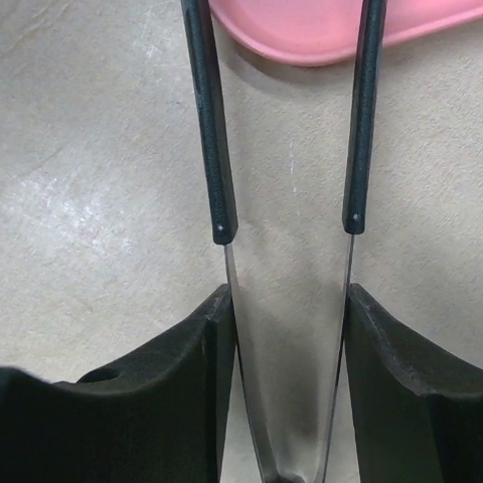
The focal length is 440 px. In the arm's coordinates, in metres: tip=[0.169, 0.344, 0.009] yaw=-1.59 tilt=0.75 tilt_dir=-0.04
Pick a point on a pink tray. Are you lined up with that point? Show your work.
Pink tray: pixel (300, 32)
Where the gripper would land, going straight down: (290, 289)
Offset right in the image ≈ 0.003 m
Offset up in the image ≈ 0.084 m
Image right, in the arm's axes = (cos(yaw), sin(yaw)) = (cos(-1.59), sin(-1.59)) = (-0.019, -1.000)
Image up, in the arm's axes = (-sin(yaw), cos(yaw)) = (1.000, -0.019)
Move = offset right × image right + offset up × image up = 0.003 × (-0.019, -1.000) + 0.084 × (1.000, -0.019) = (0.084, -0.005) m
Goal = tip + move = (0.169, 0.344) + (0.084, -0.005) = (0.253, 0.339) m
Distance to move = √(0.084² + (-0.005)²) = 0.084 m
Lined up (within 0.02 m)? 0.084 ≥ 0.02, so no
